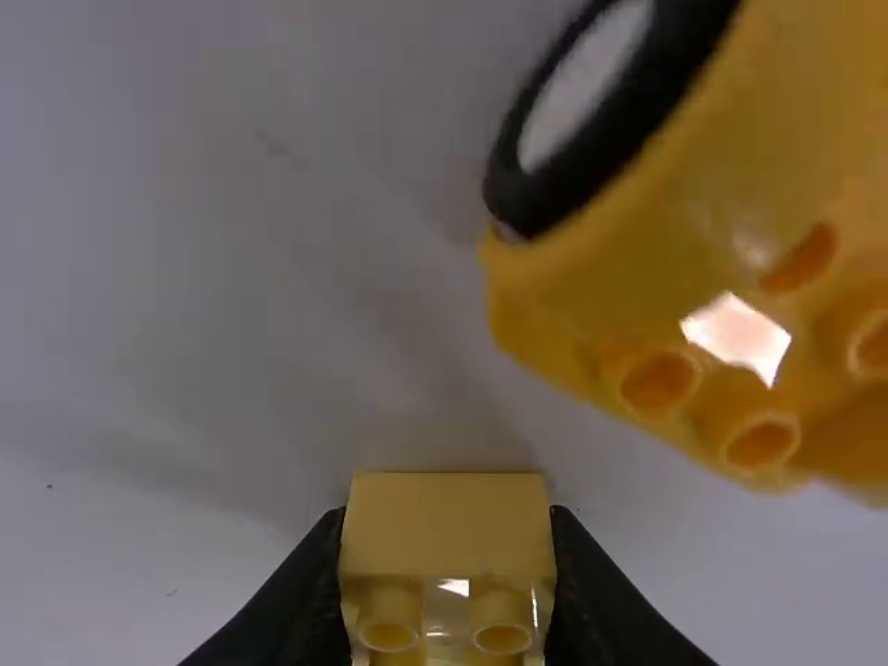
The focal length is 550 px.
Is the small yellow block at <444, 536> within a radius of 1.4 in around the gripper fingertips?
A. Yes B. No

A. Yes

